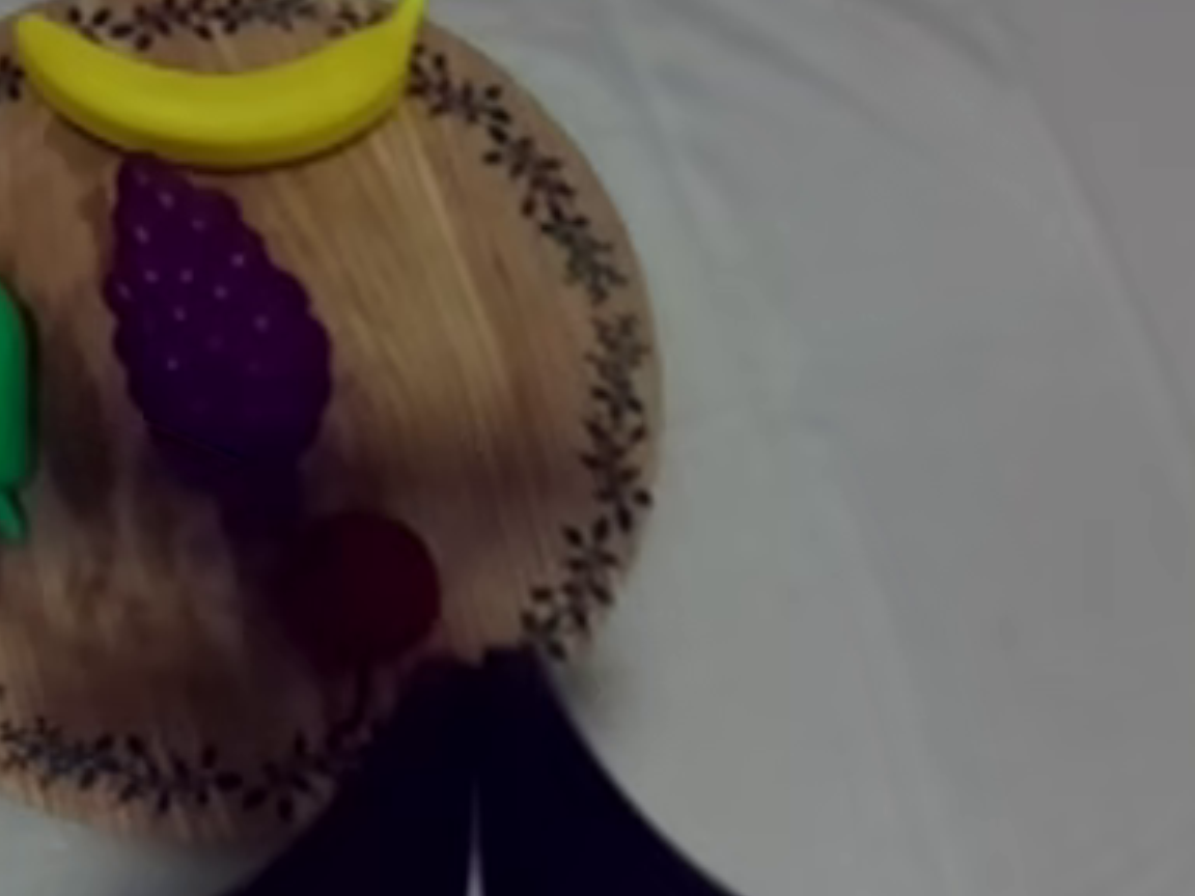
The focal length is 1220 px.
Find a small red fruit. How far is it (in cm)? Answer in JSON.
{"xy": [356, 602], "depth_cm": 34.5}
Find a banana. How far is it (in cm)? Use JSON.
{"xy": [262, 116], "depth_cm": 38.3}
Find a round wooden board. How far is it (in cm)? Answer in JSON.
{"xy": [73, 651], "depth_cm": 35.5}
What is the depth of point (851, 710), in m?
0.414
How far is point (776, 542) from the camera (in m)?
0.423
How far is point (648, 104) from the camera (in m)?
0.452
